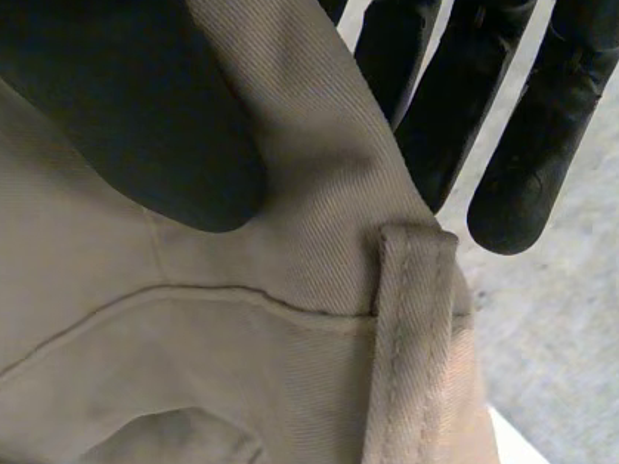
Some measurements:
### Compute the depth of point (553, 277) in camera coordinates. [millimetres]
The depth is 555 millimetres.

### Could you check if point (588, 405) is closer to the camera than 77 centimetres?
yes

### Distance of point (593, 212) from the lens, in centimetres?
It's about 53.7 centimetres away.

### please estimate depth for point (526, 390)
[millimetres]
570 millimetres.

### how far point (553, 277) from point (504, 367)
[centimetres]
About 10.3 centimetres apart.

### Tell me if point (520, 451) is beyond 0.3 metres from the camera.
yes

